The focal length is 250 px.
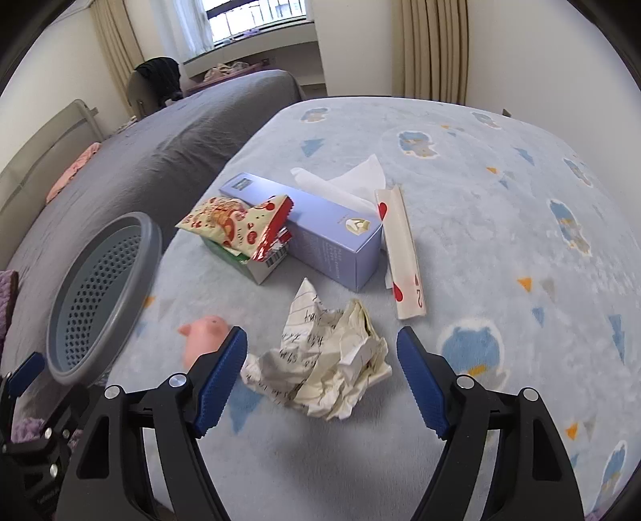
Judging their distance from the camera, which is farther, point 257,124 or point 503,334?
point 257,124

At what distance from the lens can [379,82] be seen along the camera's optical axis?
1.398m

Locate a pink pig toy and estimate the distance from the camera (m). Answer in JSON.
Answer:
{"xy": [204, 332], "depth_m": 0.144}

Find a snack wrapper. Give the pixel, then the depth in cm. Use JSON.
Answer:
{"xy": [236, 221], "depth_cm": 15.0}

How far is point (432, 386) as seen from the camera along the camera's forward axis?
73 millimetres

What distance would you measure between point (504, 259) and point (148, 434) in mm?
327

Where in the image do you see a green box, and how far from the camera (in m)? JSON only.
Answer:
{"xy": [256, 268], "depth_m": 0.178}

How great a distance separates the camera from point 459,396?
65 mm

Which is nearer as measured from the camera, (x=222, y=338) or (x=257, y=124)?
(x=222, y=338)

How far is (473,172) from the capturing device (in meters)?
0.240

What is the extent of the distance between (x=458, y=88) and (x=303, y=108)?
1534mm

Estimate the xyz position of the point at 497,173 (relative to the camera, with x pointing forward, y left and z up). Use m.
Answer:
(0.237, -0.224, 0.128)

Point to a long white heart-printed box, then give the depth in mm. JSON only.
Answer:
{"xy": [400, 244], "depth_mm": 149}

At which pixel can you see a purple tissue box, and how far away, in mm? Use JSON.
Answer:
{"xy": [332, 237], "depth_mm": 149}

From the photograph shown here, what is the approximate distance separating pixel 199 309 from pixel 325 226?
12.4cm

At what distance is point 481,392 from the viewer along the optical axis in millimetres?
63

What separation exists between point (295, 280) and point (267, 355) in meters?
0.077

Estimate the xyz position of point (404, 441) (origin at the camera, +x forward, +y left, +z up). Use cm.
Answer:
(11.4, -4.8, -9.8)

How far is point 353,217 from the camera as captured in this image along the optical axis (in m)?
0.157

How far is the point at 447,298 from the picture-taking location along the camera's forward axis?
161 mm

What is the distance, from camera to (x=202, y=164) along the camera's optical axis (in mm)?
528

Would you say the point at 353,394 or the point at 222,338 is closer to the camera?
the point at 353,394
